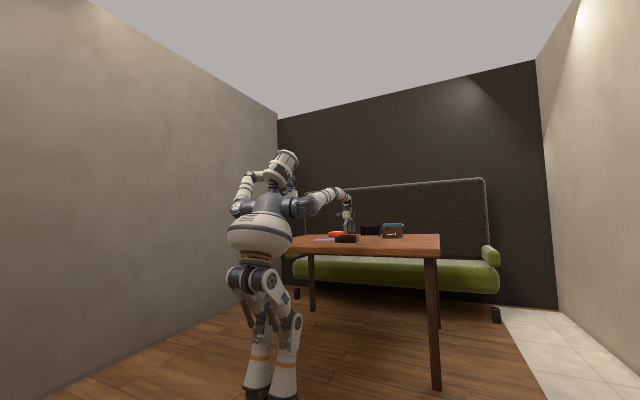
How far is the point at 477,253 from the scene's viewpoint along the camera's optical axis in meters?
2.420

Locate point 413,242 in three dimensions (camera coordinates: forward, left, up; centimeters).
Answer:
(159.3, -58.8, -26.7)

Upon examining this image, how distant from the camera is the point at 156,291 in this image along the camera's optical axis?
1.991 m

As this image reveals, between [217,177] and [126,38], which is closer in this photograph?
[126,38]

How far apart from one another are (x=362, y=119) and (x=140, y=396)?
10.155ft

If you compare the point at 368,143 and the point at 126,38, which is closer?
the point at 126,38

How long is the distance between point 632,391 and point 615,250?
0.717 m

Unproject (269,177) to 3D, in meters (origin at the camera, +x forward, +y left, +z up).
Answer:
(1.400, 0.279, 0.124)

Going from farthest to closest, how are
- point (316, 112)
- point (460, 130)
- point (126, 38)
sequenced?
point (316, 112), point (460, 130), point (126, 38)

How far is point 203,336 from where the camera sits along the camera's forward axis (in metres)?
2.060

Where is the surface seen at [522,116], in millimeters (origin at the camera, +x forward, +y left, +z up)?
(2448, -1957, 807)

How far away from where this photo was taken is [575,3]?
1713 millimetres

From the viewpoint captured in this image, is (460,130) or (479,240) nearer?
(479,240)

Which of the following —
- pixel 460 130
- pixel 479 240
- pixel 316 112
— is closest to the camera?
pixel 479 240

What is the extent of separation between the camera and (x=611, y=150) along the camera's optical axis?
57.57 inches

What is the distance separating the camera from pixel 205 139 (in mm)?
2509

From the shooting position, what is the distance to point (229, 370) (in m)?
1.584

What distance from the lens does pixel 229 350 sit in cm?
182.5

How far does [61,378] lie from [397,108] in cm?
352.5

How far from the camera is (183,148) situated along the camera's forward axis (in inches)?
89.90

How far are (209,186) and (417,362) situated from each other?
2.262 m

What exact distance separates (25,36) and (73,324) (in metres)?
1.689

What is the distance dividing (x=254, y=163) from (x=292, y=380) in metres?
2.447
